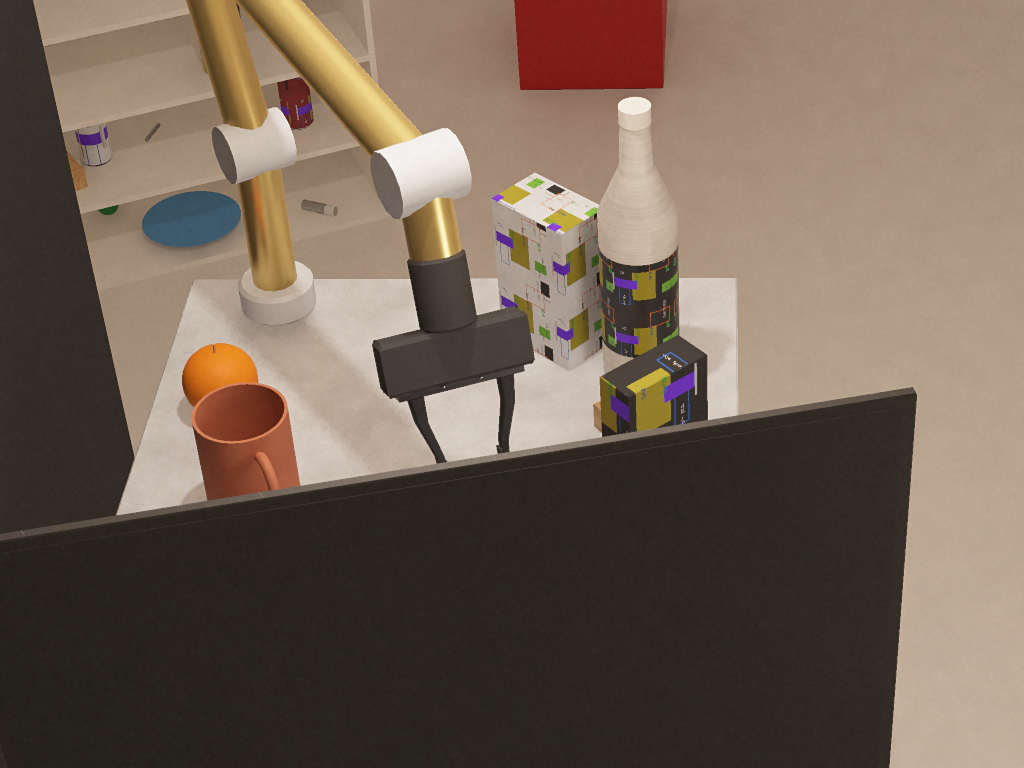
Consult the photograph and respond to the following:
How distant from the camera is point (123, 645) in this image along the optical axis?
53.18 inches

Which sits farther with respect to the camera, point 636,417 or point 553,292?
point 553,292

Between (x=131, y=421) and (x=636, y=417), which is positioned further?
(x=131, y=421)

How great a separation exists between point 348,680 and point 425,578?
9.8 centimetres

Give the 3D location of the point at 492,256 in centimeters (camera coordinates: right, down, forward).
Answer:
(-3.3, -21.7, 364.7)

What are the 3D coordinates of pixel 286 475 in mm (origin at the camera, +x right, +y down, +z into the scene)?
(-207, 84, 1963)

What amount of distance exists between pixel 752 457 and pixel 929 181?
2499mm

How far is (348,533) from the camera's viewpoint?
4.354 ft

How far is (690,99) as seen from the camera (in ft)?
13.152

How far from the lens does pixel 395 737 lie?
4.743ft

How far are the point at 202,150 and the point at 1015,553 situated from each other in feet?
5.022

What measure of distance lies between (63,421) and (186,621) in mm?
909

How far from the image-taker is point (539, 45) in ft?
13.135

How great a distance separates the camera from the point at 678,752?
150.6 centimetres

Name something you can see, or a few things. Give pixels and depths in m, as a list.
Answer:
- bottle (637,246): 1.997 m

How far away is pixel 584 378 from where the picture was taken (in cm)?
212.4

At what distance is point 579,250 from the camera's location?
2062mm
